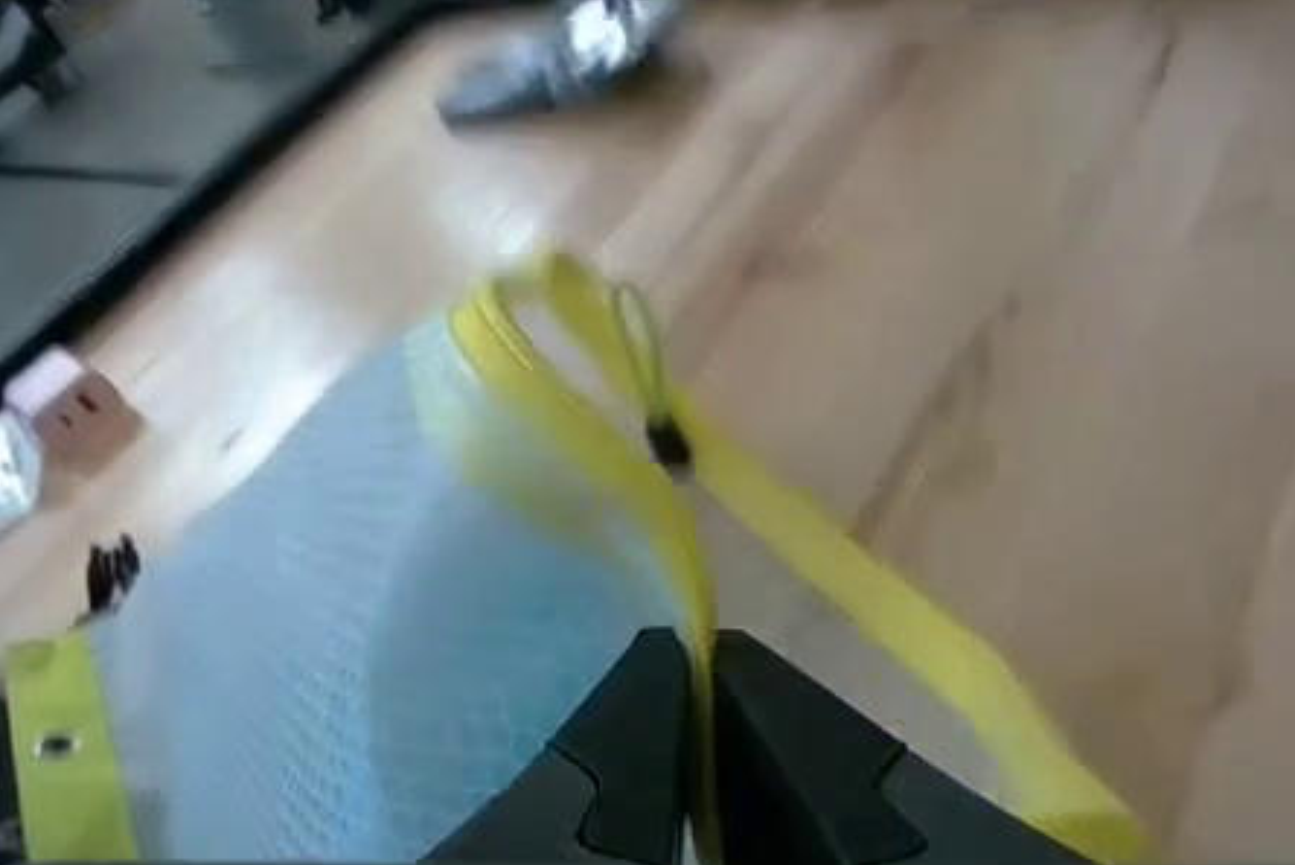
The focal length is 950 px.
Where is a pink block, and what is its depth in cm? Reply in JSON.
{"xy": [62, 397], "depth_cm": 46.5}
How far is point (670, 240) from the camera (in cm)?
39.9
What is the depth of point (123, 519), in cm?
41.3
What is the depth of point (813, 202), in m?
0.38
